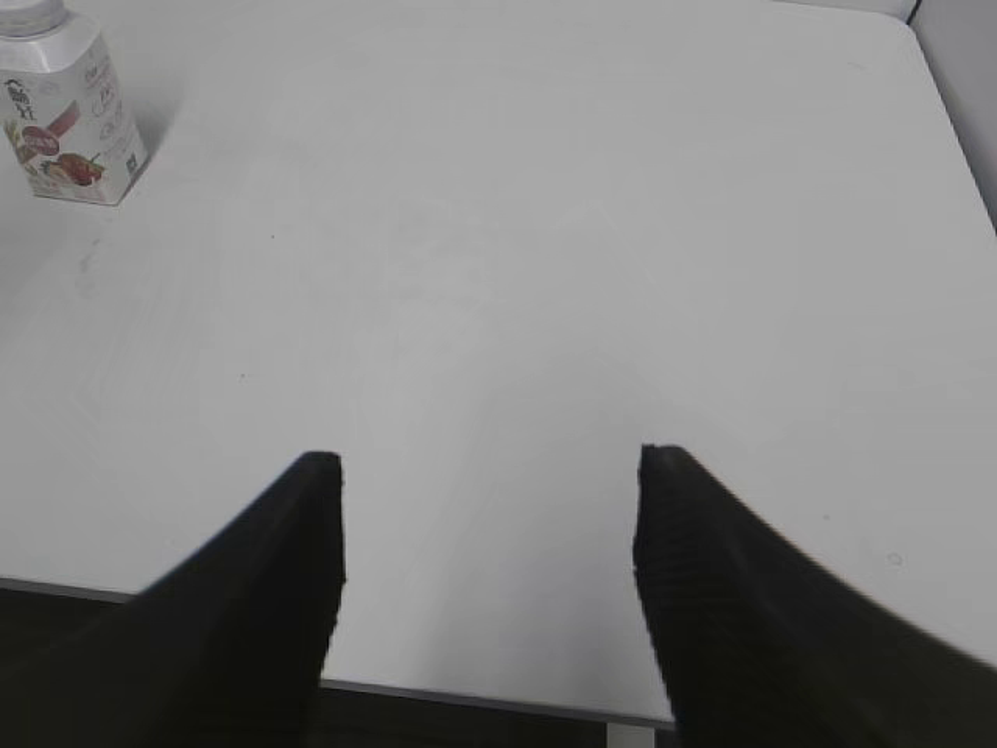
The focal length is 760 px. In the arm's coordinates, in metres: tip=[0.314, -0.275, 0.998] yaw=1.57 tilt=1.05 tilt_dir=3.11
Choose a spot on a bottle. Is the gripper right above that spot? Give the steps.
Bottle: pixel (72, 133)
Going straight down, the gripper lands at: (452, 739)
Error right in the picture ≈ -0.198 m
Error up in the picture ≈ 0.267 m
Picture right, in the arm's axes = (cos(yaw), sin(yaw)) = (cos(1.57), sin(1.57)) = (0.001, 1.000)
Picture up, in the arm's axes = (-sin(yaw), cos(yaw)) = (-1.000, 0.001)
Move = error right * picture right + error up * picture up = -0.198 * (0.001, 1.000) + 0.267 * (-1.000, 0.001) = (-0.267, -0.198) m
Goal = tip + move = (0.314, -0.275) + (-0.267, -0.198) = (0.047, -0.473) m
Distance to move = sqrt((-0.267)^2 + (-0.198)^2) = 0.332 m
Lined up (within 0.02 m)? 0.332 >= 0.02, so no
